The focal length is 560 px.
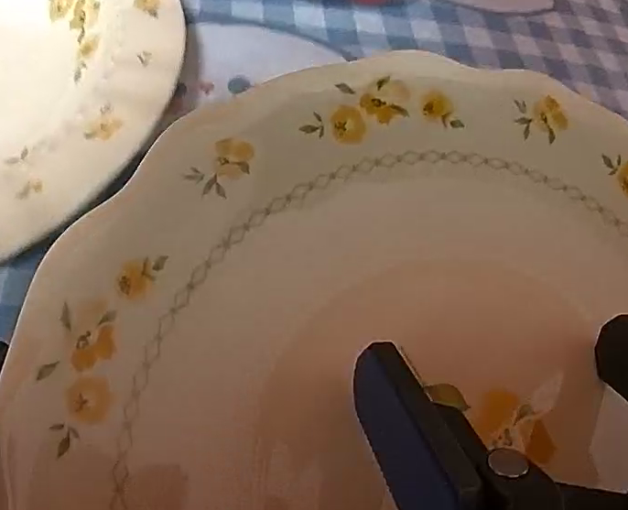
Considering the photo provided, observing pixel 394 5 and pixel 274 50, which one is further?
pixel 394 5

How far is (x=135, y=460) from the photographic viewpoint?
0.110 m

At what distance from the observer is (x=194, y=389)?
0.405 feet

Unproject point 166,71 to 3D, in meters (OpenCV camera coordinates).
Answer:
(-0.048, -0.061, 0.177)

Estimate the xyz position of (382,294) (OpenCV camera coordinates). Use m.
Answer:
(0.018, 0.011, 0.149)

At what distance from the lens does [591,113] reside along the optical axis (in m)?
0.157

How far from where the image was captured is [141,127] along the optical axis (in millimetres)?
165

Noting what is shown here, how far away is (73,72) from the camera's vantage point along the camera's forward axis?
0.647ft

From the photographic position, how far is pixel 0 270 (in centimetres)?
17.1

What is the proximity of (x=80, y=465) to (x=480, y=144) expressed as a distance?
135 mm

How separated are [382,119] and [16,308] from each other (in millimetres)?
130

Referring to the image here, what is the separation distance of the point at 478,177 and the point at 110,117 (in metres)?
0.115

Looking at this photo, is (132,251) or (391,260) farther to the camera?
(391,260)

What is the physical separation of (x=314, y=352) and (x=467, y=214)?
6.0 centimetres

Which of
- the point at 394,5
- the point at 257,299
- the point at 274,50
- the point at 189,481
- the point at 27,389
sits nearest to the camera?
the point at 27,389

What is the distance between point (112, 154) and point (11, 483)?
10.6 centimetres

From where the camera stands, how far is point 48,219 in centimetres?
14.6

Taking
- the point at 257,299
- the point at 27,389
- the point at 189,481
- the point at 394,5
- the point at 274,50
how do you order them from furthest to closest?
the point at 394,5 → the point at 274,50 → the point at 257,299 → the point at 189,481 → the point at 27,389

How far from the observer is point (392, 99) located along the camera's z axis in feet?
0.500

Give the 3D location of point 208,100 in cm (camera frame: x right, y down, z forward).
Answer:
(-4.1, -6.2, 21.7)

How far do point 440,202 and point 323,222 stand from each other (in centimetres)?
3.6

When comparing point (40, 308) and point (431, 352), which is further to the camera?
point (431, 352)

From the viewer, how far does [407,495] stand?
0.091m
